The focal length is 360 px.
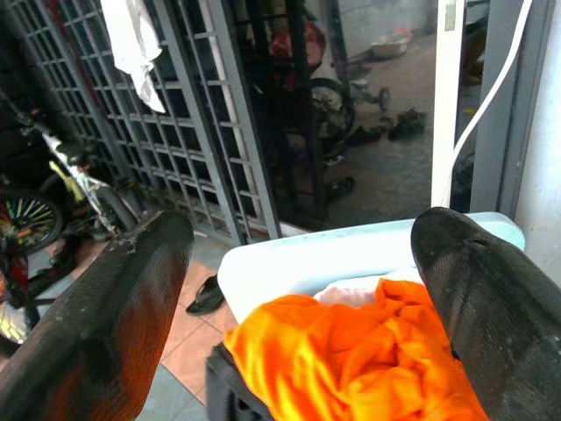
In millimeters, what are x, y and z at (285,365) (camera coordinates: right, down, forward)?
(2, 125, 288)

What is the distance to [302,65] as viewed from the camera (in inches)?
40.54

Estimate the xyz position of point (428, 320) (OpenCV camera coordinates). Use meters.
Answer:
(0.134, 0.101, 0.325)

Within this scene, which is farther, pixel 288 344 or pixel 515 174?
pixel 515 174

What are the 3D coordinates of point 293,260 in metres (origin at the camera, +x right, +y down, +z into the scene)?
(0.013, 0.062, 0.446)

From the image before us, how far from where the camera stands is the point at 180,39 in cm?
105.9

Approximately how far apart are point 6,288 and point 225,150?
2.828 feet

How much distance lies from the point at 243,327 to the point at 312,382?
0.094 m

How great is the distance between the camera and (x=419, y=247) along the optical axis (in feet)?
0.321

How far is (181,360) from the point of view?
1090mm

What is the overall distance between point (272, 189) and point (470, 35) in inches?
28.59

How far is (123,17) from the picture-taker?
110.0cm

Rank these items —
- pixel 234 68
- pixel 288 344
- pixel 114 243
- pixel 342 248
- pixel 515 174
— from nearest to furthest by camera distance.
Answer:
1. pixel 114 243
2. pixel 288 344
3. pixel 342 248
4. pixel 515 174
5. pixel 234 68

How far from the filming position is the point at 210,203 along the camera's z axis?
1467 millimetres

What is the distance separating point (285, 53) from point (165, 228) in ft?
3.469

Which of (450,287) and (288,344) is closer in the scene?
(450,287)

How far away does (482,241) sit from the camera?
7.7 centimetres

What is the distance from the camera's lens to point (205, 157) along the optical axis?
1.264 m

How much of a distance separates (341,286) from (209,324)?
2.849ft

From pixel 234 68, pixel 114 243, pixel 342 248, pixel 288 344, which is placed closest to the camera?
pixel 114 243

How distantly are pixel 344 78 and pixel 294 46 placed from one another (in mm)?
171

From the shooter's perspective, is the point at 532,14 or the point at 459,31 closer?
the point at 532,14

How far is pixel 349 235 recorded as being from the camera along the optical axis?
0.432 meters
